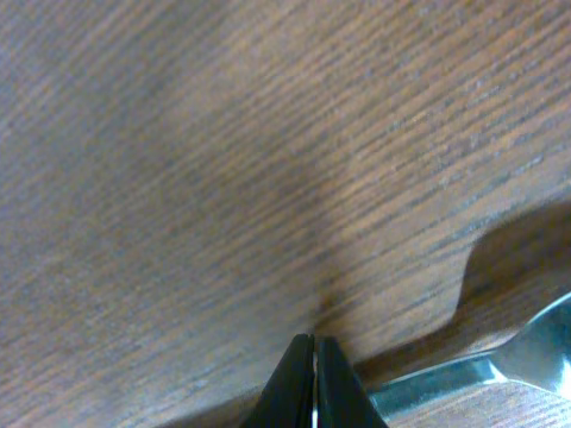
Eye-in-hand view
From the lens, point (18, 402) is about 0.128 m away.
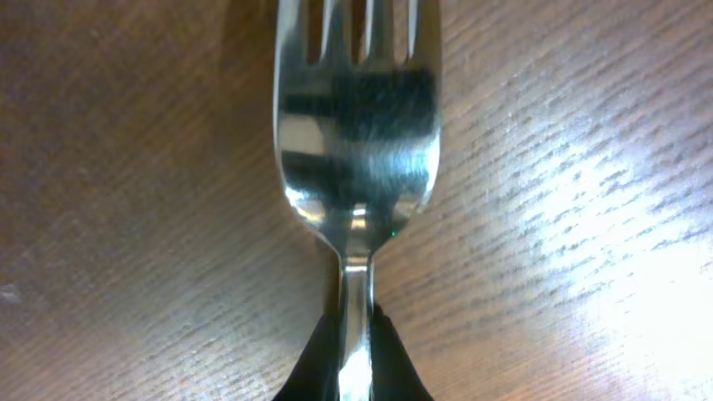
From the lens, point (442, 61) is about 0.069 m away.
